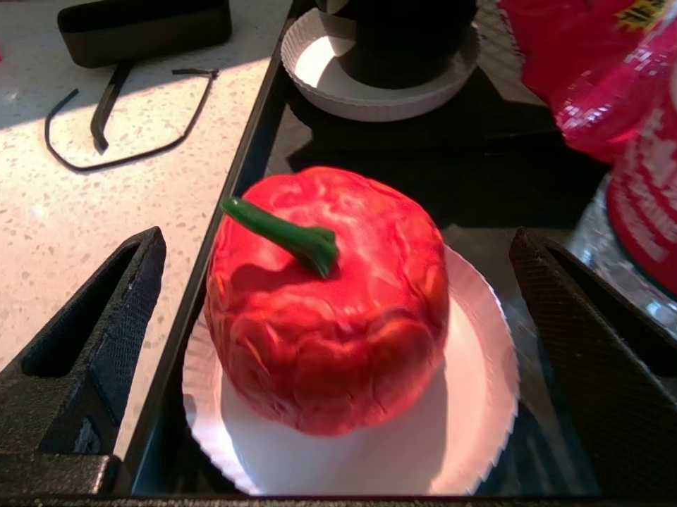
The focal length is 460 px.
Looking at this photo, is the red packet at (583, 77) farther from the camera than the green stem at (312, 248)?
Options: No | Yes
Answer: Yes
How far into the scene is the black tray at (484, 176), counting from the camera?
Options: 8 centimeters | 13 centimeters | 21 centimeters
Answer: 21 centimeters
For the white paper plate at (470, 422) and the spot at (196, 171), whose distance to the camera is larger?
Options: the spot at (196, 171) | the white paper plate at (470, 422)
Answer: the spot at (196, 171)
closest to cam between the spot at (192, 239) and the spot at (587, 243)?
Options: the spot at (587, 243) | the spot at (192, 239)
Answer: the spot at (587, 243)
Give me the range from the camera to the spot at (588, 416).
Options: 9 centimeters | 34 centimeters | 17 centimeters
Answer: 9 centimeters
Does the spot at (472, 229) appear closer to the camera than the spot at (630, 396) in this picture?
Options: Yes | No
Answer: No
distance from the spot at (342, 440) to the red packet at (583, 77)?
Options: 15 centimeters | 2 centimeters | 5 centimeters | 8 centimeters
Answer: 15 centimeters
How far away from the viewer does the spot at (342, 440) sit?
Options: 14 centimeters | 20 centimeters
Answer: 14 centimeters
